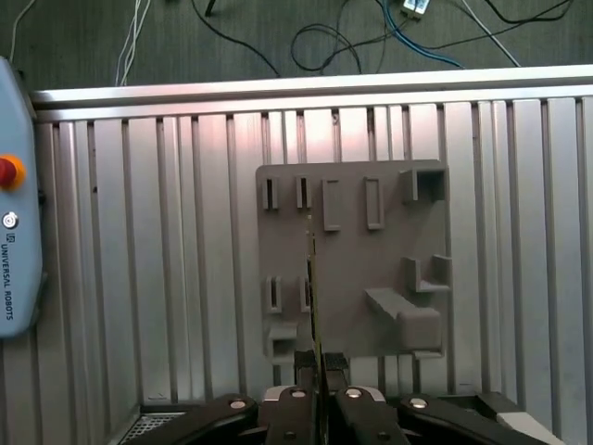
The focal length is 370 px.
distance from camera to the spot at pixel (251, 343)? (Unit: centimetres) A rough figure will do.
42 cm

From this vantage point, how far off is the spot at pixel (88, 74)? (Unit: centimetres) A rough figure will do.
126 cm

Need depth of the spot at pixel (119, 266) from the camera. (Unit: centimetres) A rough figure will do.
42 cm

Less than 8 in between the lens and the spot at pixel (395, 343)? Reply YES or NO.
NO

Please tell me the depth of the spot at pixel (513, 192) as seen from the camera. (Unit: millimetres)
418 mm

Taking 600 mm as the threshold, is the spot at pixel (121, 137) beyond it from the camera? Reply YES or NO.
NO

